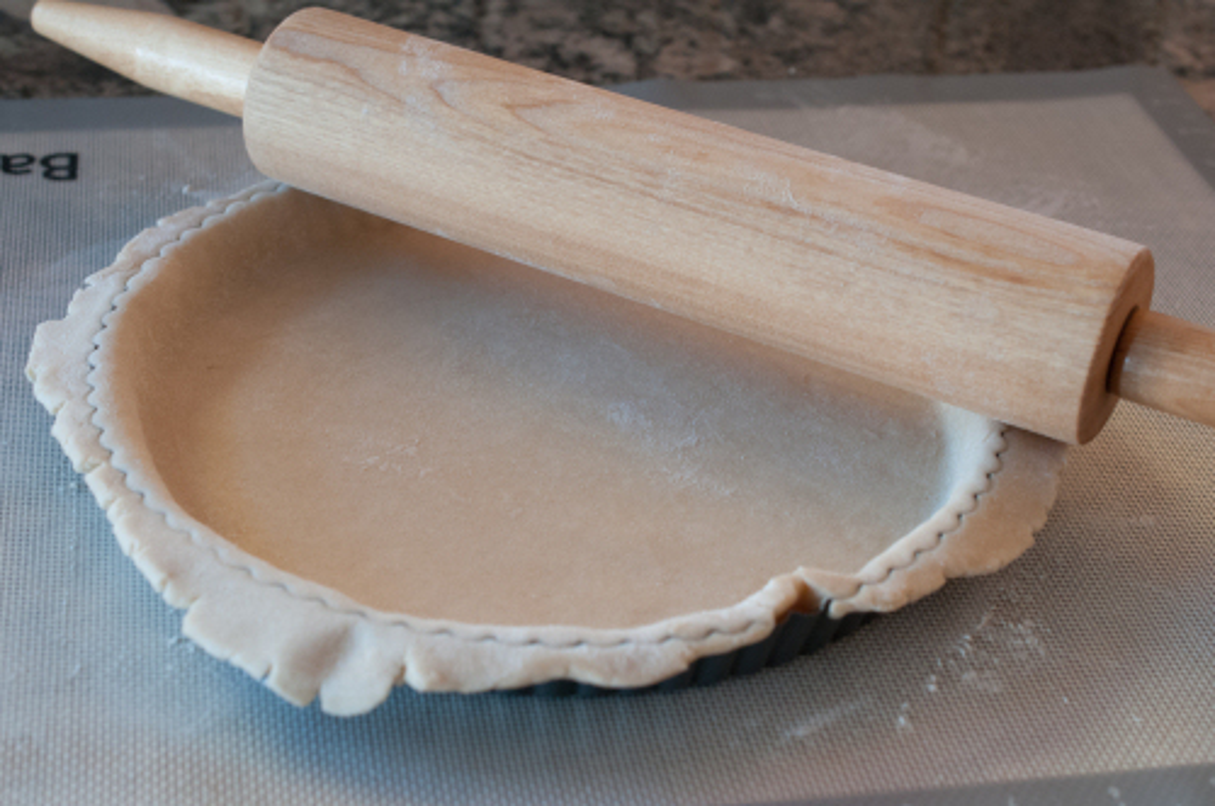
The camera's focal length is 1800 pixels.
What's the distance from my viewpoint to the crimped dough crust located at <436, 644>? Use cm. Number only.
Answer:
44.5
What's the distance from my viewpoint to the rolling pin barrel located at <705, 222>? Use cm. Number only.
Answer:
51.7
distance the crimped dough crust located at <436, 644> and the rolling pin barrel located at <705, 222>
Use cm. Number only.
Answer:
15.1
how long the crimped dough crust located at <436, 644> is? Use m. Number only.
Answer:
0.244
